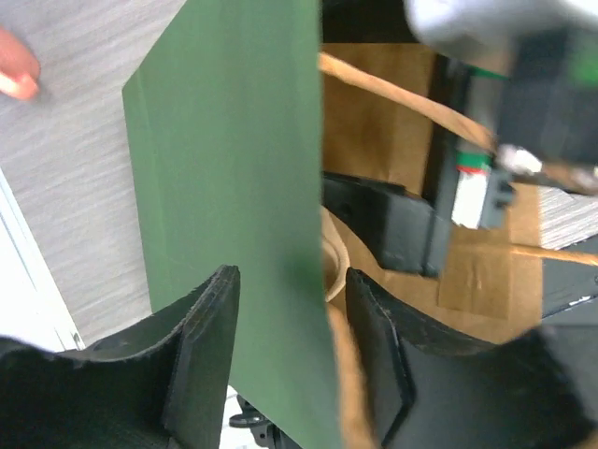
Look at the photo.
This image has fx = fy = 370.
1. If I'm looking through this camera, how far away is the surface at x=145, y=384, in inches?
roughly 2 inches
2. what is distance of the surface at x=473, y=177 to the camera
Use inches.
roughly 4 inches
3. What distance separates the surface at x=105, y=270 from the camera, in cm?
roughly 39 centimeters
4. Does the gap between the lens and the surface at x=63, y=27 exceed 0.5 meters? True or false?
false
